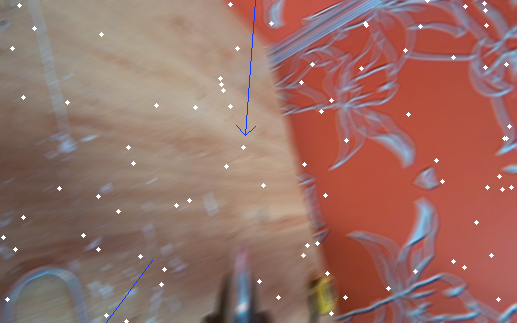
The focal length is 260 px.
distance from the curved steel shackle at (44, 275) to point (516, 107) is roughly 775 millimetres
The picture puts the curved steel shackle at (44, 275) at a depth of 155 millimetres.
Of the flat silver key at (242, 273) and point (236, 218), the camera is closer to the flat silver key at (242, 273).
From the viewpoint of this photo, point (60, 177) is 183 millimetres away.
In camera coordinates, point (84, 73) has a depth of 227 millimetres.
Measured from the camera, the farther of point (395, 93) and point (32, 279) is point (395, 93).
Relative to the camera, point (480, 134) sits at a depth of 584 millimetres.
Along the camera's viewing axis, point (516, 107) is 564 millimetres out.
